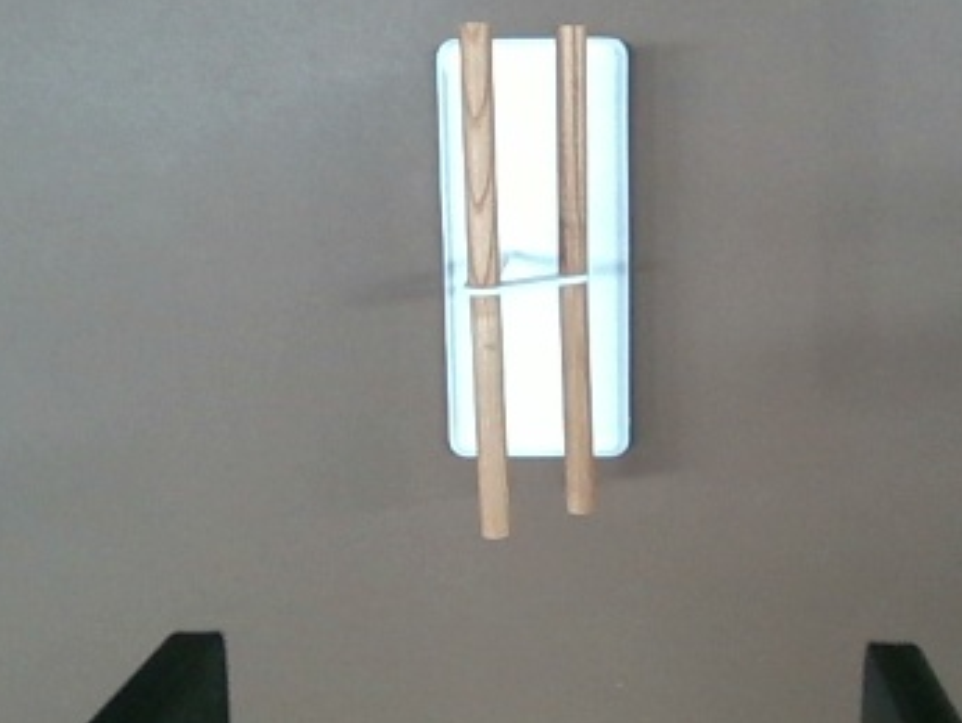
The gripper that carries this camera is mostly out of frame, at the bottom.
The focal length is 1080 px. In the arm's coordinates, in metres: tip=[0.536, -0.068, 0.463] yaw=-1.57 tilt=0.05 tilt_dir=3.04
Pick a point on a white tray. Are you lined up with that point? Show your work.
White tray: at (537, 243)
Where the gripper would land: (601, 300)
Gap right in the image ~ -0.034 m
Gap up in the image ~ 0.034 m
Image right, in the arm's axes = (cos(yaw), sin(yaw)) = (cos(-1.57), sin(-1.57)) = (0.001, -1.000)
Image up, in the arm's axes = (-sin(yaw), cos(yaw)) = (1.000, 0.001)
Move = gap right * image right + gap up * image up = -0.034 * (0.001, -1.000) + 0.034 * (1.000, 0.001) = (0.034, 0.034) m
Goal = tip + move = (0.536, -0.068) + (0.034, 0.034) = (0.570, -0.034) m
Length of the move = sqrt(0.034**2 + 0.034**2) = 0.048 m
Lined up (within 0.02 m)? 0.048 >= 0.02, so no
